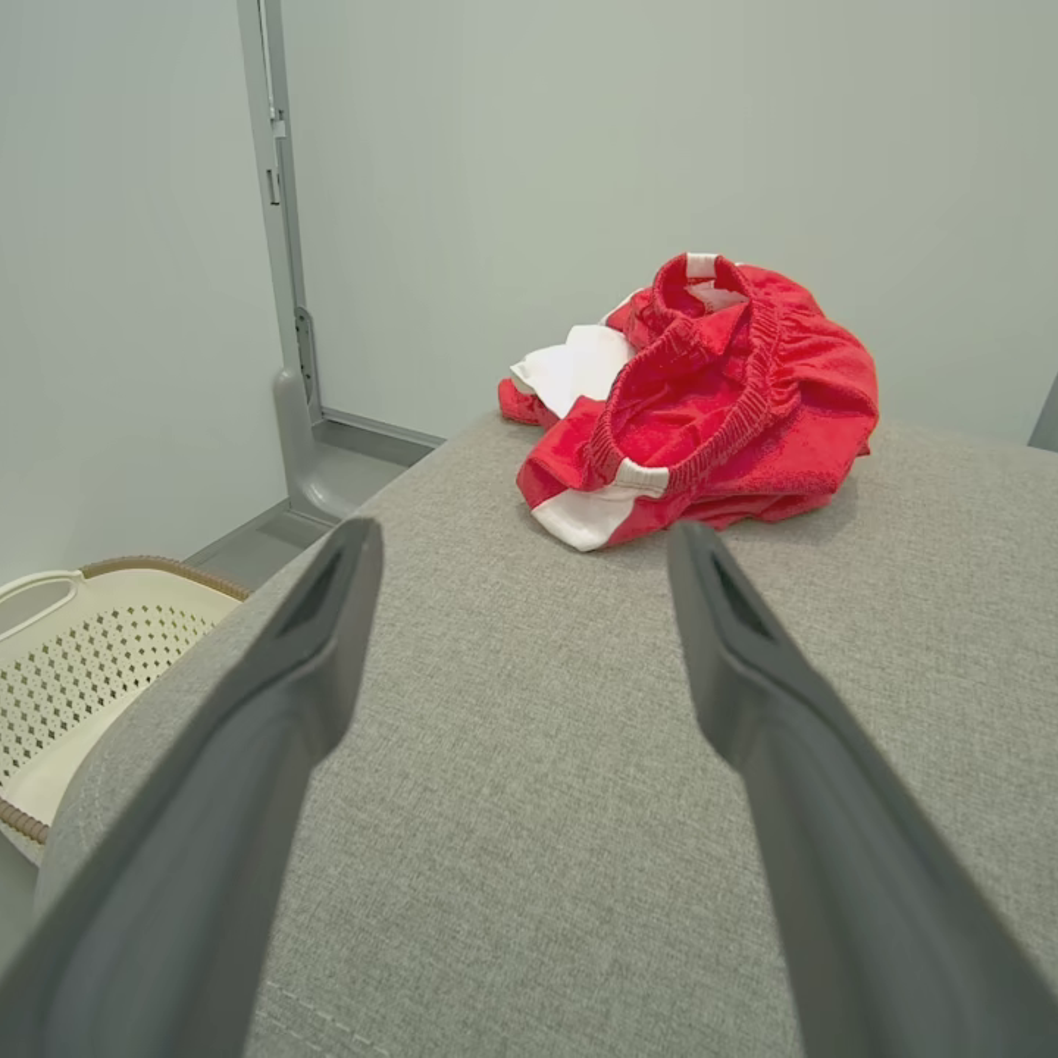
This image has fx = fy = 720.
Prompt: I'd like to know the width of the red garment at pixel (720, 438). Roughly is fine. Spell it out.
Response: One hundred fourteen millimetres

Prompt: Distance of the red garment at pixel (720, 438) from the lens? Roughly is fine. Spell it out.
Response: Three hundred nineteen millimetres

